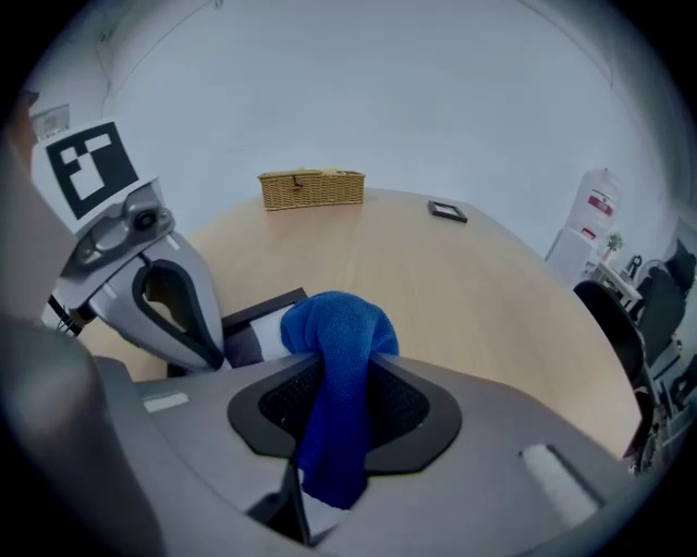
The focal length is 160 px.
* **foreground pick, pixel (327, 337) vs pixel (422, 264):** Pixel (327, 337)
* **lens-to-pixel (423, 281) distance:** 8.5 inches
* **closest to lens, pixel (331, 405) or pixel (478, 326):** Pixel (331, 405)
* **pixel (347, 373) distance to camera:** 3.5 inches
